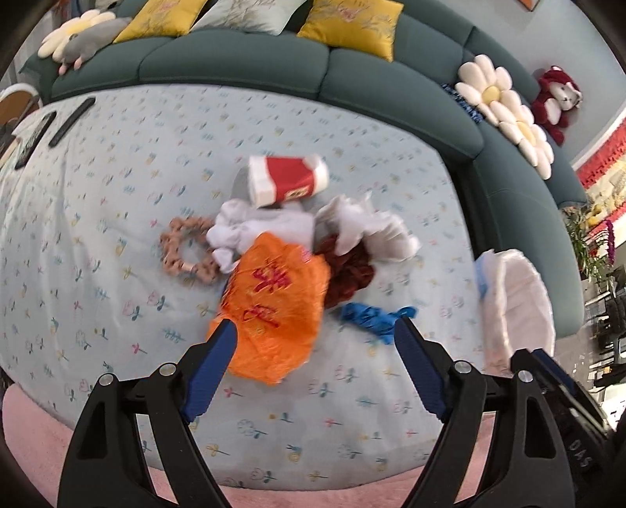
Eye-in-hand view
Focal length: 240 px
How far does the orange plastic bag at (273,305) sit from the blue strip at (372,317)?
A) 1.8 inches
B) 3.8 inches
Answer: B)
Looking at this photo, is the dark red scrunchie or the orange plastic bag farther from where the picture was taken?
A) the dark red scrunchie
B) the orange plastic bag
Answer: A)
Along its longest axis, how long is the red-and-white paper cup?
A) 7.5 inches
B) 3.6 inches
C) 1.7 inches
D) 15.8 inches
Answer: B)
